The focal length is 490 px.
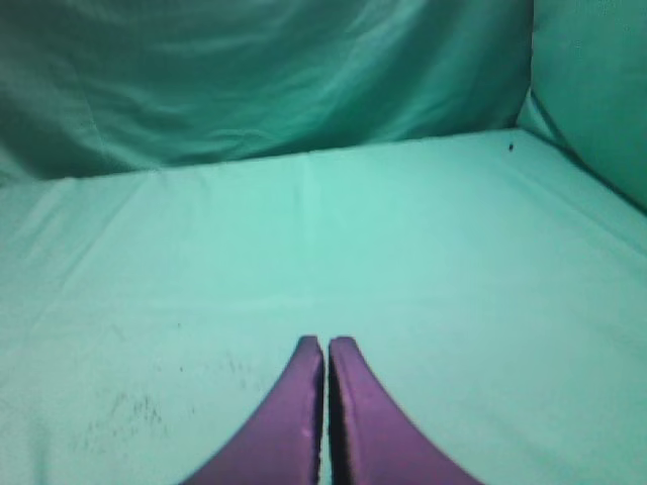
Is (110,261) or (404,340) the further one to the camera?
(110,261)

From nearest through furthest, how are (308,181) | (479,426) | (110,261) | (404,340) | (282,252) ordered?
(479,426)
(404,340)
(282,252)
(110,261)
(308,181)

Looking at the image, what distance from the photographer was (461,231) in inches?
17.63

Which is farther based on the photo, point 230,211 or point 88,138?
point 88,138

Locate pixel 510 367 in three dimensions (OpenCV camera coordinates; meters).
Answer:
(0.114, 0.089, 0.309)

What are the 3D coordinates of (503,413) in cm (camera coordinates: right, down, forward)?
(10.0, 10.7, 28.2)

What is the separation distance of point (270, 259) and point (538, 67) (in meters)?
0.385

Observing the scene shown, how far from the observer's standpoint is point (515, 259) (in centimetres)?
40.2

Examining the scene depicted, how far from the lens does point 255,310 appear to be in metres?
0.395

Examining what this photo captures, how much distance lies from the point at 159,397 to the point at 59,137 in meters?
0.510

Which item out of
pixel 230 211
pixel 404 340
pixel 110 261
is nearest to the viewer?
pixel 404 340

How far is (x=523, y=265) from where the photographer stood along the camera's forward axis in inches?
15.50

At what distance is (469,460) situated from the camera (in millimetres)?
261

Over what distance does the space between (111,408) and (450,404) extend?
218 mm

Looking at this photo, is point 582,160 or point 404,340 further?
point 582,160

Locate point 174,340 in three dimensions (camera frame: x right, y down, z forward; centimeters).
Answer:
(-11.5, 8.8, 37.9)

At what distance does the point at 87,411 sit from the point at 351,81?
0.465 meters

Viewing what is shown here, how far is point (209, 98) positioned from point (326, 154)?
0.168 metres

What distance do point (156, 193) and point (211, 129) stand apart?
12.0 centimetres

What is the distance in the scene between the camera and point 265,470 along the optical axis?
6.5 cm

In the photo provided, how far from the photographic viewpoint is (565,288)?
36.4 centimetres

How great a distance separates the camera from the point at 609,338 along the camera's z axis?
318 millimetres

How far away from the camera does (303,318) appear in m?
0.377
